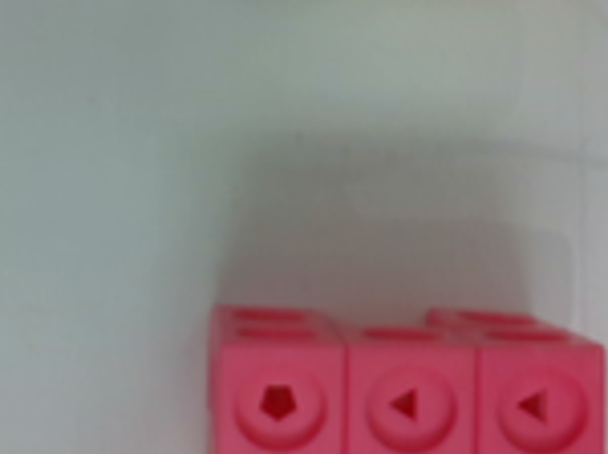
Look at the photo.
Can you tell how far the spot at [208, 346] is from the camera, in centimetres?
~22.4 cm
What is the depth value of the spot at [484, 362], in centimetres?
~19.1 cm
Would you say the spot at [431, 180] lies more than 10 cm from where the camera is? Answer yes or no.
yes
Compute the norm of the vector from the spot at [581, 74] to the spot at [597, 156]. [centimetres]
~1.5 cm
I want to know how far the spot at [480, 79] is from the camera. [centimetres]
~22.5 cm
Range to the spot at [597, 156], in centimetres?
~22.8 cm
